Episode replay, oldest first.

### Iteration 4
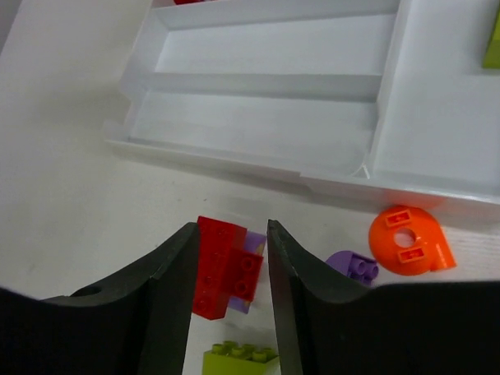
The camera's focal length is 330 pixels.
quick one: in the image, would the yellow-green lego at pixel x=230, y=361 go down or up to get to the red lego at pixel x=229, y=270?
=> Up.

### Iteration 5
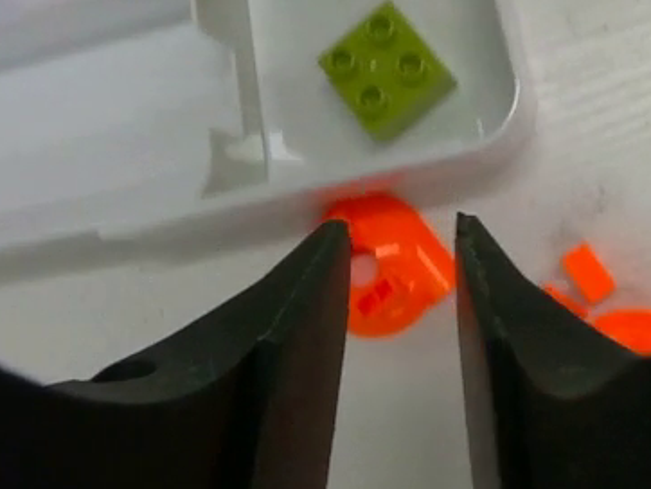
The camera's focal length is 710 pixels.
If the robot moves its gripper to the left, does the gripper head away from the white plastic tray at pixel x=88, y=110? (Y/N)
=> N.
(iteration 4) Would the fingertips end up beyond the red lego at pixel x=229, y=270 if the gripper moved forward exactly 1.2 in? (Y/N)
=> Y.
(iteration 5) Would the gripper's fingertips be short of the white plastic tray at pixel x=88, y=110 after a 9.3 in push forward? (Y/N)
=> N.
